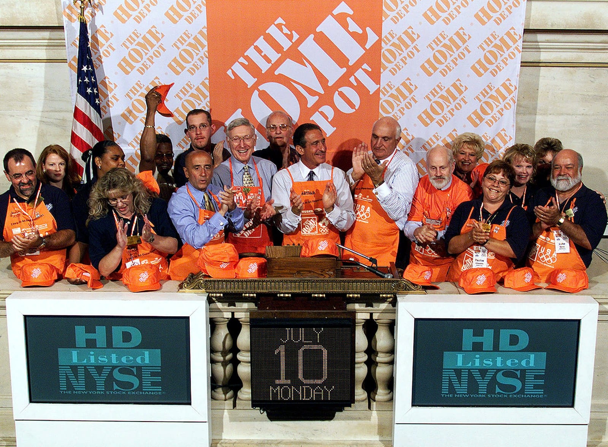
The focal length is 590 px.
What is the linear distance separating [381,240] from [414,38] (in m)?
2.19

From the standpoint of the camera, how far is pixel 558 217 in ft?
13.4

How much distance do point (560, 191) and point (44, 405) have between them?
3.86 metres

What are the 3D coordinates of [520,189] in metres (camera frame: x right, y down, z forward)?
(1.73, -0.27, 4.72)

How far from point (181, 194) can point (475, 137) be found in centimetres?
262

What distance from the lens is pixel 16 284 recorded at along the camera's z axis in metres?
4.24

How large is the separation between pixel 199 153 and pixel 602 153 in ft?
14.4

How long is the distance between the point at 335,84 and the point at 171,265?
103 inches

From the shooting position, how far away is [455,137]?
5.97m

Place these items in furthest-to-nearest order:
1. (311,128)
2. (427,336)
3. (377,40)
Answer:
(377,40) > (311,128) > (427,336)

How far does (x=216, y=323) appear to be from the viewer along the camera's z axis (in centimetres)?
399

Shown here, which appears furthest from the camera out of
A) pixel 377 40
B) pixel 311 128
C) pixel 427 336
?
pixel 377 40

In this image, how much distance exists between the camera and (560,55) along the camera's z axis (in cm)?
615

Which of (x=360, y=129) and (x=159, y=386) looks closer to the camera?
(x=159, y=386)

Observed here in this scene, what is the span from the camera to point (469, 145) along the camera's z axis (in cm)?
516

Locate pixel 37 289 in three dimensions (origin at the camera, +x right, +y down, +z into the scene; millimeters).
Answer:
(-1834, 456, 4070)

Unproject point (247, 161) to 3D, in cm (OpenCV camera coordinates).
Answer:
(-48, -53, 501)

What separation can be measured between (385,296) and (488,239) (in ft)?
2.82

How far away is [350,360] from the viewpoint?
3.77m

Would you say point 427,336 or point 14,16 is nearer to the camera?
point 427,336

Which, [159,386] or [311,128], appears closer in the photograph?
[159,386]

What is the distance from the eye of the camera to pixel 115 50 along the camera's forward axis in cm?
582

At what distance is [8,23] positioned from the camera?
6078 mm
